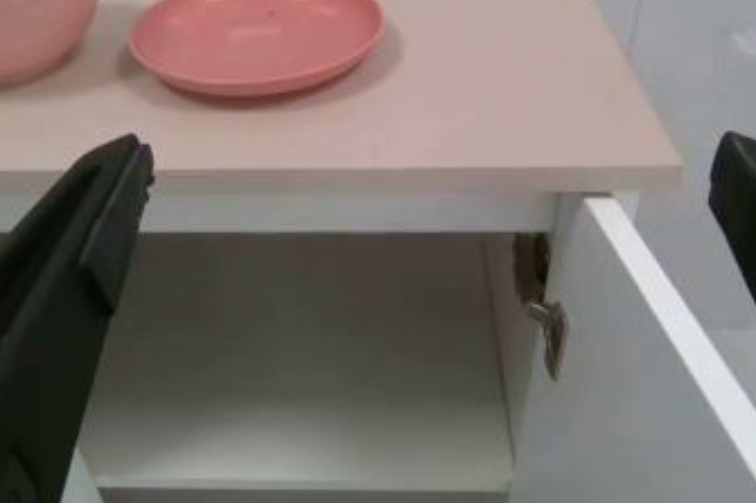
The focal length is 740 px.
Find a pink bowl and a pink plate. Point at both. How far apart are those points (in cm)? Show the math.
Pink bowl: pixel (3, 28), depth ≈ 43.2 cm
Pink plate: pixel (247, 37), depth ≈ 53.0 cm
Difference in the image plane ≈ 12.6 cm
Depth difference = 53.0 - 43.2 = 9.8 cm
Total distance = sqrt(difference in the image plane^2 + depth difference^2) = sqrt(12.6^2 + 9.8^2) = 16.0 cm
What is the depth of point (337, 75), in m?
0.48
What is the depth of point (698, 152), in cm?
118.0
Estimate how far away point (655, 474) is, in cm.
35.5
